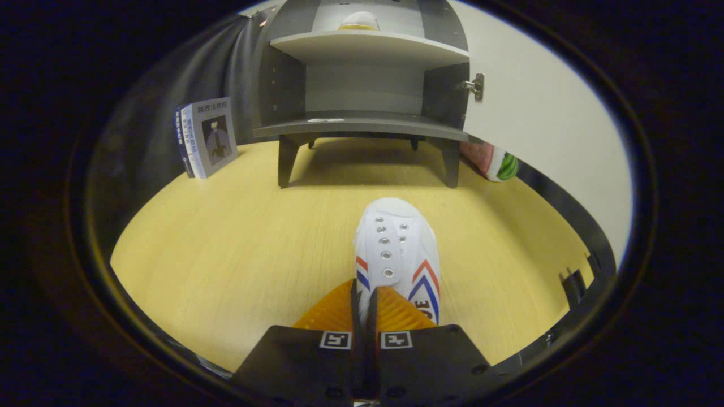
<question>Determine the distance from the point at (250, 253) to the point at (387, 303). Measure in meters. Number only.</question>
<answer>0.178</answer>
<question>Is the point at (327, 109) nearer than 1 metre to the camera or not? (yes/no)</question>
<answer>yes</answer>
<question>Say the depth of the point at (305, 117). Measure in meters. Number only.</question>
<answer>0.302</answer>
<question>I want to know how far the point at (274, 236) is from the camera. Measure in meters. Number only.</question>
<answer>0.218</answer>
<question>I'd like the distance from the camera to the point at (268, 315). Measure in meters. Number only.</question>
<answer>0.132</answer>
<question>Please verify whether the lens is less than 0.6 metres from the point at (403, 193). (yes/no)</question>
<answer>yes</answer>
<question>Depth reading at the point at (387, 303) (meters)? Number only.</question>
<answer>0.109</answer>
